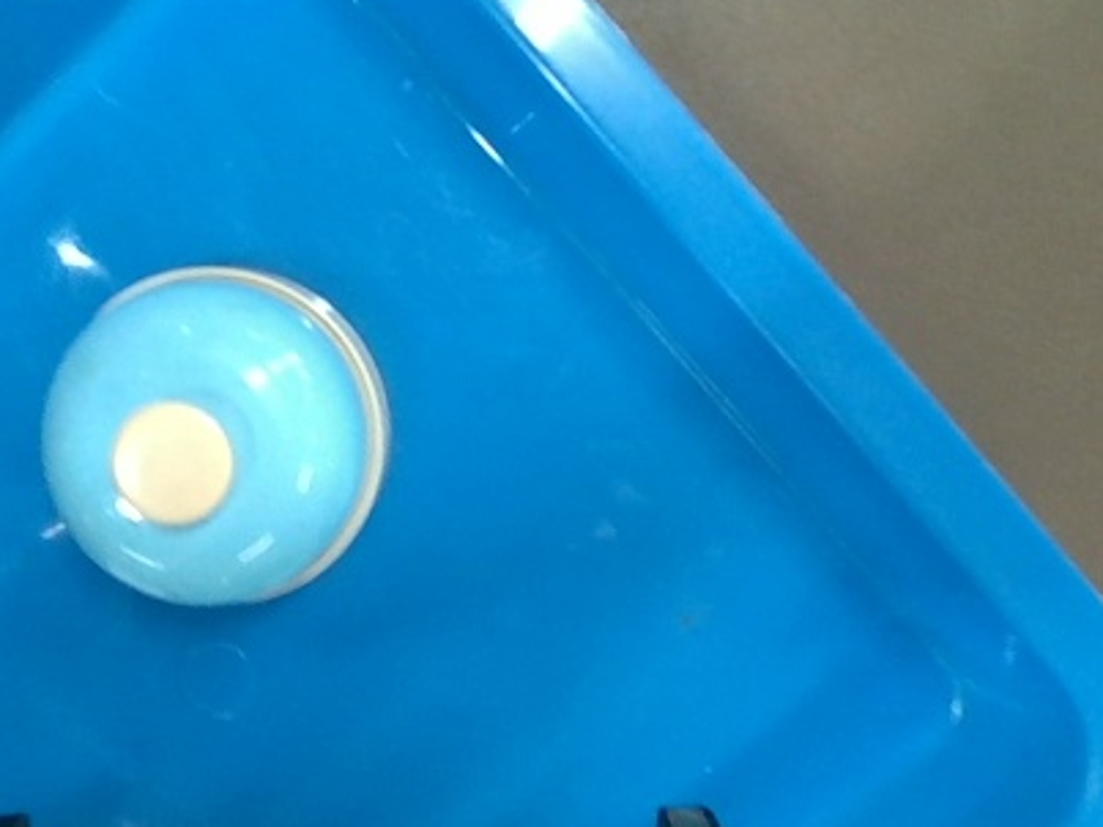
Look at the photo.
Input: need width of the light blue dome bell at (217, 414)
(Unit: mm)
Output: 61 millimetres wide.
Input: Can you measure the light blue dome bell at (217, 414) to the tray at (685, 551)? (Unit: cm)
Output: That's roughly 9.8 centimetres.
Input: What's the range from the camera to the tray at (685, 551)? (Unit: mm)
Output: Somewhere near 211 millimetres.
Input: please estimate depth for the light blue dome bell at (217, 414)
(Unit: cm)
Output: 17.4 centimetres, roughly.
